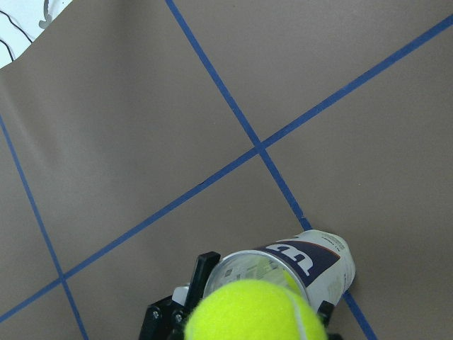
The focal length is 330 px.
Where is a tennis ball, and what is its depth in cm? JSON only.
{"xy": [248, 309], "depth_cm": 14.5}
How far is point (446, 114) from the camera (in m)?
0.353
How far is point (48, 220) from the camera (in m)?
0.565
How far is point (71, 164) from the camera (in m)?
0.550
